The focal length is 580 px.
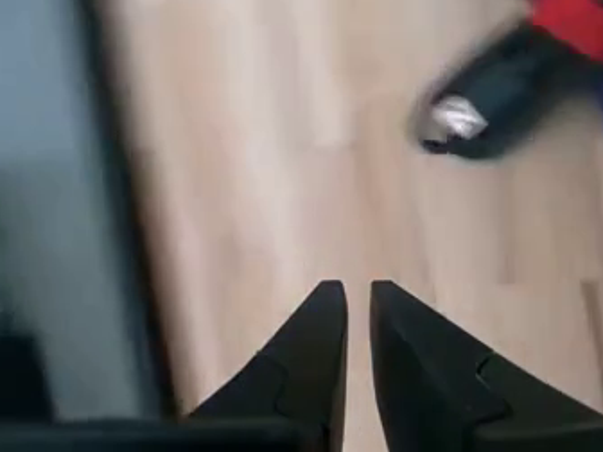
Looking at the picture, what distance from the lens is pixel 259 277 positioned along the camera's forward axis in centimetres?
31.2

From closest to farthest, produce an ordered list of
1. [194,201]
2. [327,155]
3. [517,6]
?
1. [517,6]
2. [327,155]
3. [194,201]

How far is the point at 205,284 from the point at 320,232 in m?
0.092

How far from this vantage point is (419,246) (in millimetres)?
250

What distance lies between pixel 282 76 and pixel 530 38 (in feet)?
0.446

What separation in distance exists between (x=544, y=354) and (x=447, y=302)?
1.67 inches

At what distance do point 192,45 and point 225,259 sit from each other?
12.1 centimetres

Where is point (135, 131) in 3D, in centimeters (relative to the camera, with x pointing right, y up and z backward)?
(-10.3, 5.9, -36.2)

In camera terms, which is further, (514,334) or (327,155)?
(327,155)

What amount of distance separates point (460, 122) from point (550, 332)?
87 mm

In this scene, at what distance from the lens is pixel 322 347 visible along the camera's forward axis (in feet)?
0.254

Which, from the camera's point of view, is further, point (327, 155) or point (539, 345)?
point (327, 155)

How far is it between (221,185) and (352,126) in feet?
0.301

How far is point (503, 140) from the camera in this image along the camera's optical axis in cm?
20.6

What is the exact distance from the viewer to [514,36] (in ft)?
0.598

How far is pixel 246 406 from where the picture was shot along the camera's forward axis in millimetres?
63

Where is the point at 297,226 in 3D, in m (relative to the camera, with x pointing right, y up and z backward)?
(-0.002, 0.000, -0.291)

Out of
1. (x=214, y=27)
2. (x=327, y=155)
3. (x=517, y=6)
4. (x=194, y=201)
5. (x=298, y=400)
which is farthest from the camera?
(x=194, y=201)

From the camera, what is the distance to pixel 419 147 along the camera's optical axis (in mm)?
242

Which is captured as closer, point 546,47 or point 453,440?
point 453,440

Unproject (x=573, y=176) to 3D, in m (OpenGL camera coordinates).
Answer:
(0.098, 0.018, -0.207)

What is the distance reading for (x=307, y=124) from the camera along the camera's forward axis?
28.0cm

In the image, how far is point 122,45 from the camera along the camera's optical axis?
36.2 centimetres
